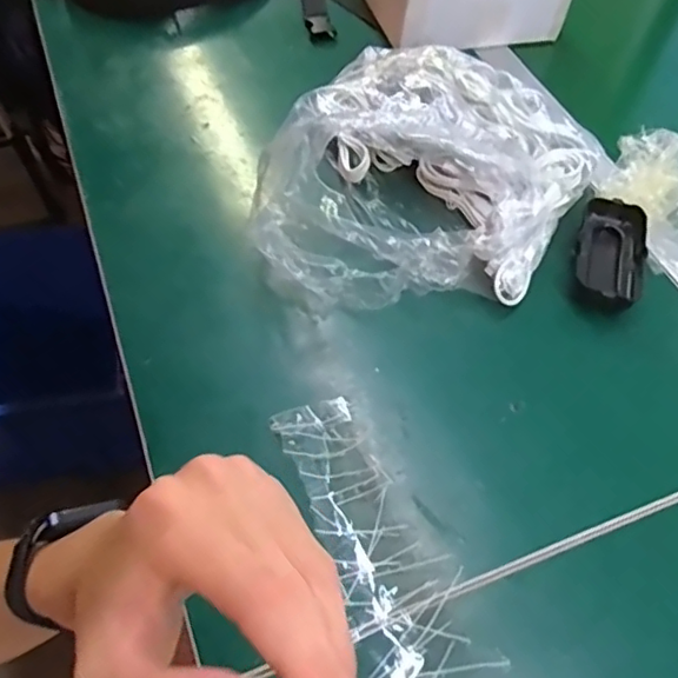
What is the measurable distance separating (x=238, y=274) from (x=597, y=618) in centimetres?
35.9

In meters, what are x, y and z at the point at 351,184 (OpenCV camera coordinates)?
(0.011, -0.139, 0.585)

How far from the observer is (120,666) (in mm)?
191

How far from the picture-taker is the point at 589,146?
58.3 cm

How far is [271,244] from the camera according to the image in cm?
51.1

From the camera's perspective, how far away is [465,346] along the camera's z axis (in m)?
0.527

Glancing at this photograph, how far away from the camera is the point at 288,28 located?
0.738 meters

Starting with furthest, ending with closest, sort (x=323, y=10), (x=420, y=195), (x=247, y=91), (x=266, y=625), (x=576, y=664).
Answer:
(x=323, y=10) > (x=247, y=91) > (x=420, y=195) > (x=576, y=664) > (x=266, y=625)

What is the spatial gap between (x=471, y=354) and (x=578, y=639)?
0.719 feet

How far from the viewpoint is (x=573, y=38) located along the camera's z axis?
231.0cm

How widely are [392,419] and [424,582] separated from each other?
0.115m

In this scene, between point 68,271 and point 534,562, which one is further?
point 68,271

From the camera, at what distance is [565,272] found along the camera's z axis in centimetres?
53.8

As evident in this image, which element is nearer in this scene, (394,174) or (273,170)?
(273,170)

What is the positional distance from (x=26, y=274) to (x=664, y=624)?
1.388 m

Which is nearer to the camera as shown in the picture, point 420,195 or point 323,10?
point 420,195

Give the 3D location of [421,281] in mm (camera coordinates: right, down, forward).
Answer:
(64, -44, 503)

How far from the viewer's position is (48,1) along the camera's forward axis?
2.436 feet

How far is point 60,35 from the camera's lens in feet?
2.432

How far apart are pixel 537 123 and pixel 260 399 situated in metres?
0.345

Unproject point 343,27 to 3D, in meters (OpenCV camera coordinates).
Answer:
(0.005, -0.352, 0.737)

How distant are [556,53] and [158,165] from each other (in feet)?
7.198

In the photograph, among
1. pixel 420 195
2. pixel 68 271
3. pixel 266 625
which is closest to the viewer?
pixel 266 625
